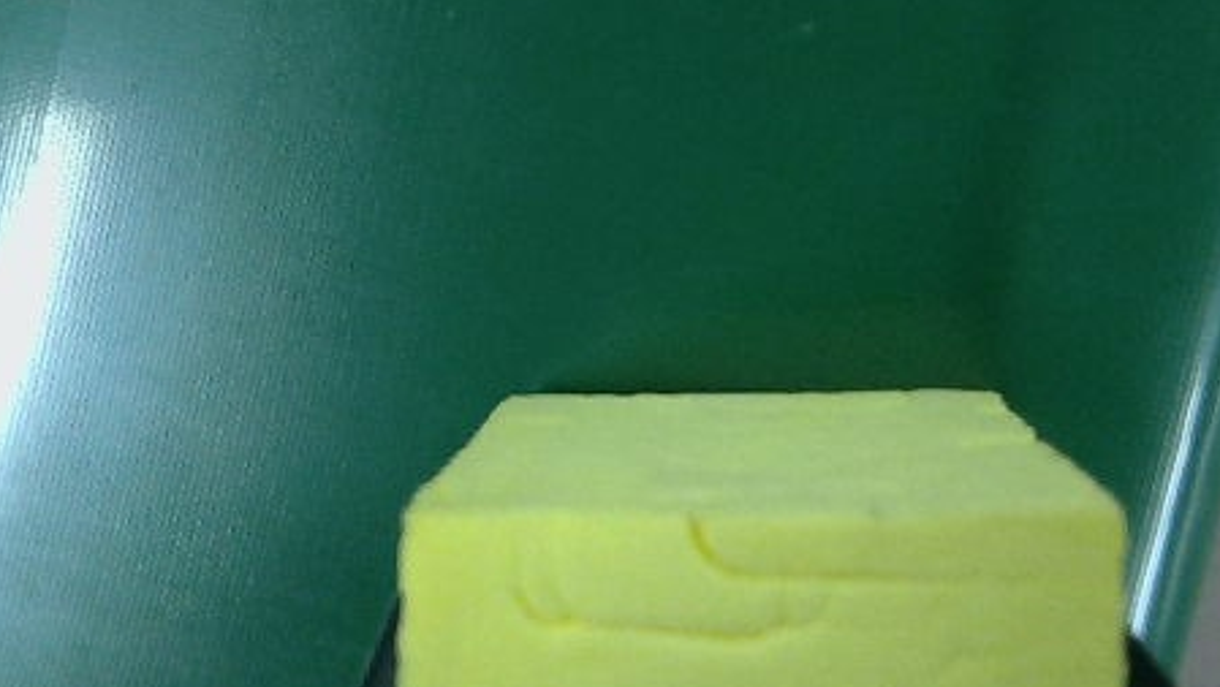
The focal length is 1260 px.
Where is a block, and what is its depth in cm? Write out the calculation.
Location: (770, 631)
Edge pixels: (400, 602), (1126, 602)
Size in pixels = 1126 − 400 = 726 px
Physical size ≈ 6.6 cm
Distance = focal length × physical size / size in pixels = 1260 × 6.6 / 726 = 11.5 cm
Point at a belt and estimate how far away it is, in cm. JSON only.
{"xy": [449, 166], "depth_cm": 16.7}
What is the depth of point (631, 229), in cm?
16.5
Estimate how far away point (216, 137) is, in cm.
17.1
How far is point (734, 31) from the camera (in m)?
0.16
